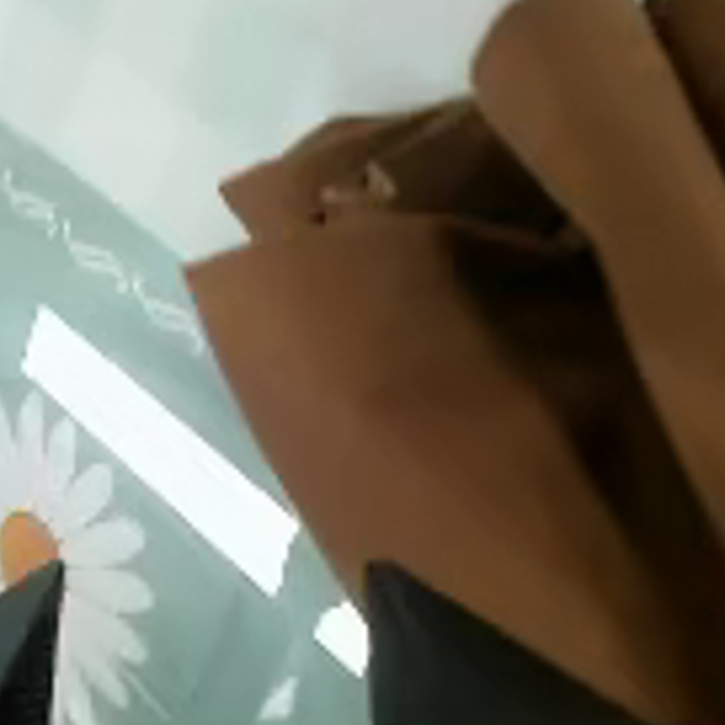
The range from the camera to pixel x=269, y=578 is 374 millimeters.
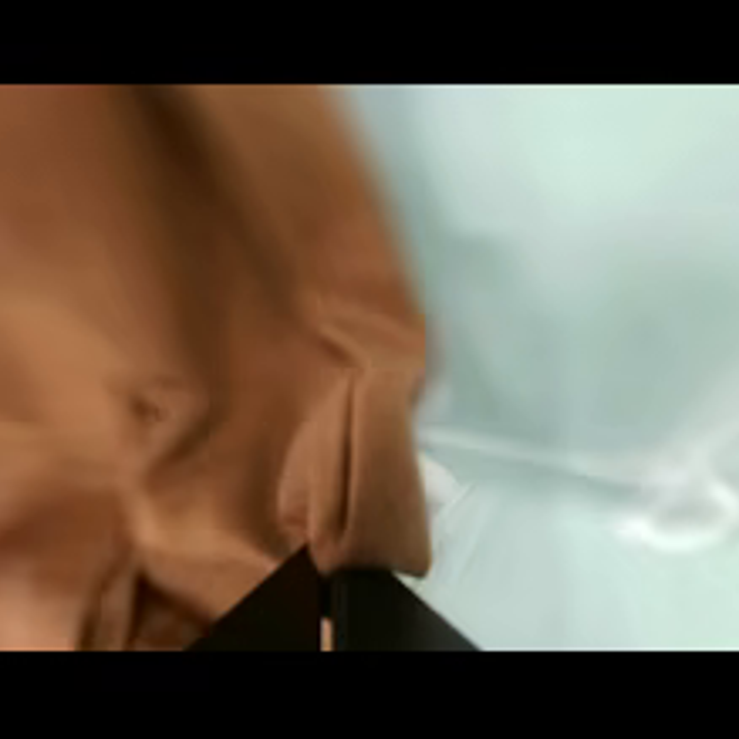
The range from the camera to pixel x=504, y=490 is 165 millimeters.
